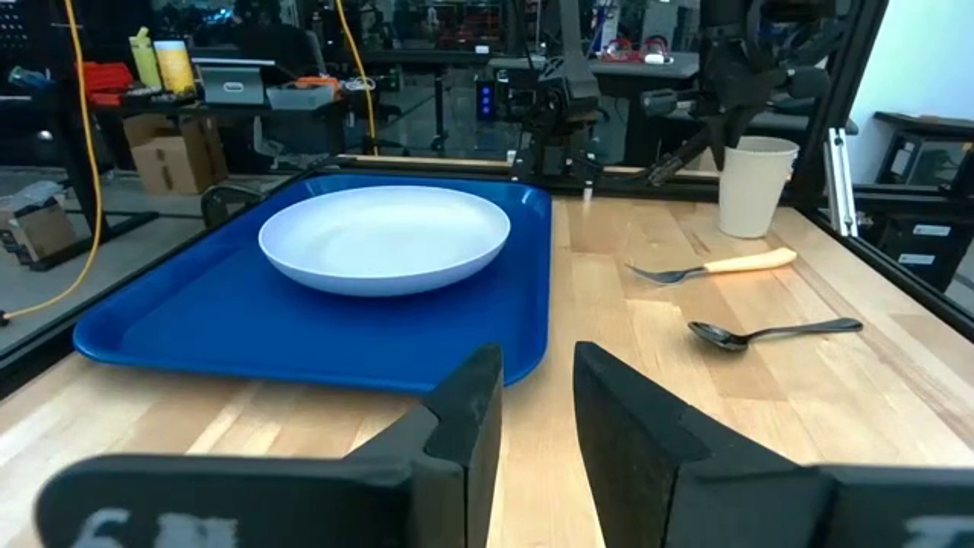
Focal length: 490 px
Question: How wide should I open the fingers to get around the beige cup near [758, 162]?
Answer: From the image, the width of the beige cup near [758, 162] is estimated at 7.4 centimetres.

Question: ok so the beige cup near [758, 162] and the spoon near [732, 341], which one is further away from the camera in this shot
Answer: Of the pair the beige cup near [758, 162] and the spoon near [732, 341], the one farther out is the beige cup.

